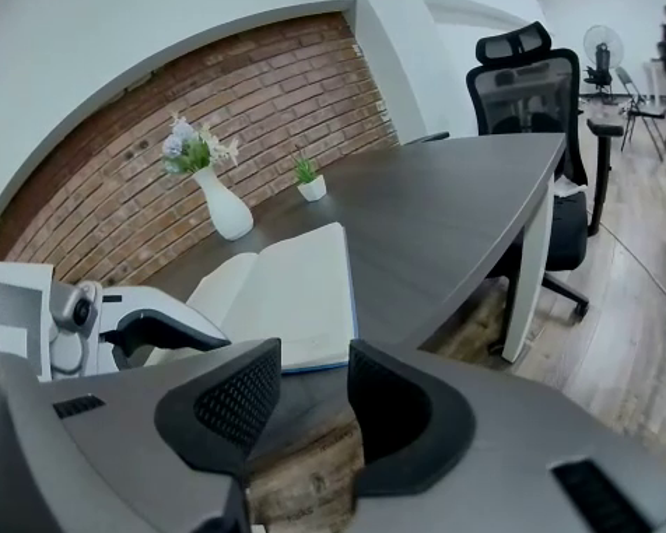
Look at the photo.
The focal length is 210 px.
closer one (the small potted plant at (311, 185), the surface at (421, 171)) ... the surface at (421, 171)
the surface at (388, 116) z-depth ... 87.8cm
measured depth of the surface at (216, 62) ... 49.8cm
